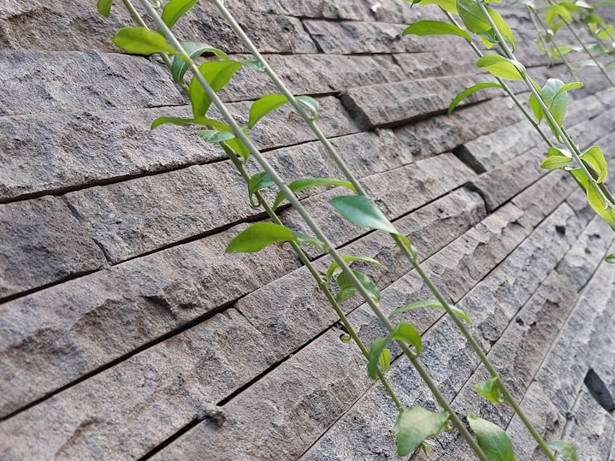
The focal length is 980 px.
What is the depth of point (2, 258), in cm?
53.0
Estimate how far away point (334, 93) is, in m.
0.864
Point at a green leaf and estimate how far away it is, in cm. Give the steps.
Location: (428, 305)
Endpoints: (392, 311), (470, 317)
Apparent size = √((470 - 392)² + (317 - 311)²) = 78 px
Real size ≈ 4.5 cm
Depth = focal length · real size / apparent size = 980 · 4.5 / 78 = 56.5 cm
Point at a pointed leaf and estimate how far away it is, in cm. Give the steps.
Location: (260, 237)
Endpoints: (227, 245), (291, 230)
Apparent size = √((291 - 227)² + (245 - 230)²) = 66 px
Real size ≈ 3.7 cm
Depth = focal length · real size / apparent size = 980 · 3.7 / 66 = 54.9 cm
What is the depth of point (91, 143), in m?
0.605
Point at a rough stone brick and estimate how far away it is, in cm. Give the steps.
Location: (405, 100)
Endpoints: (347, 109), (479, 79)
Apparent size = √((479 - 347)² + (109 - 79)²) = 135 px
Real size ≈ 13.1 cm
Depth = focal length · real size / apparent size = 980 · 13.1 / 135 = 95.1 cm
